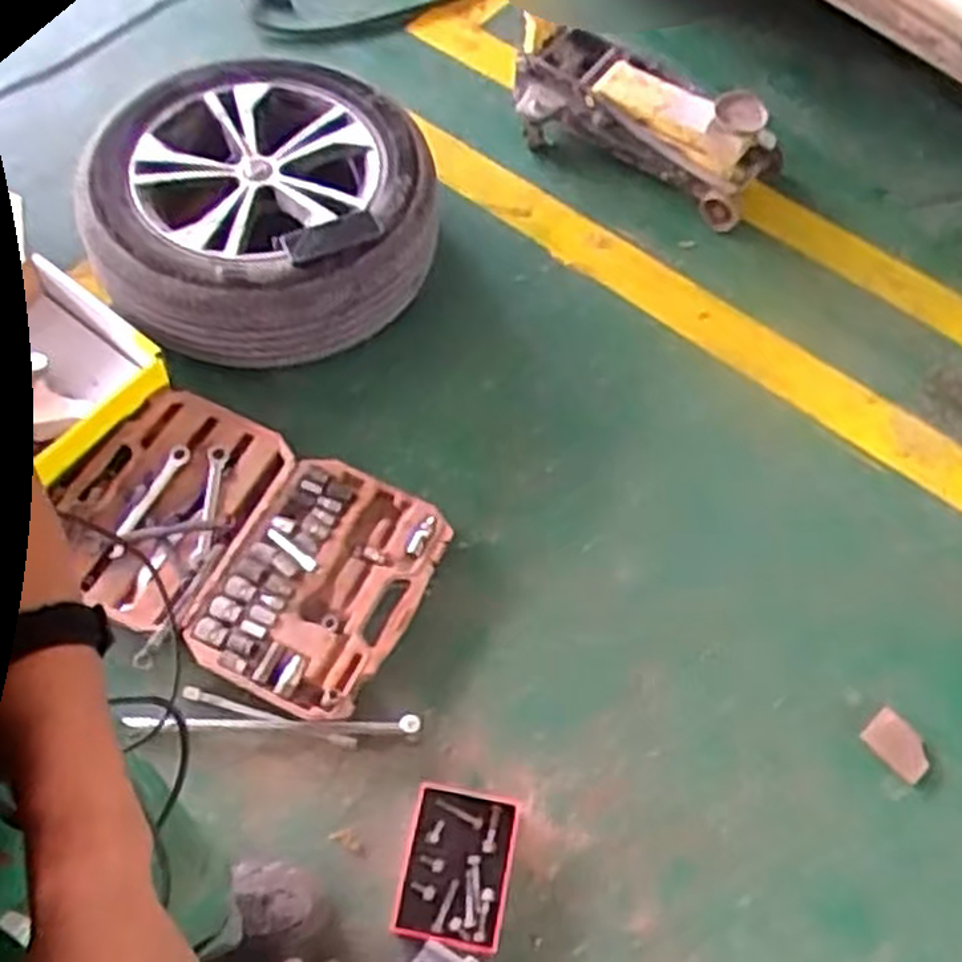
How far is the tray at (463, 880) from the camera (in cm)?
132.8
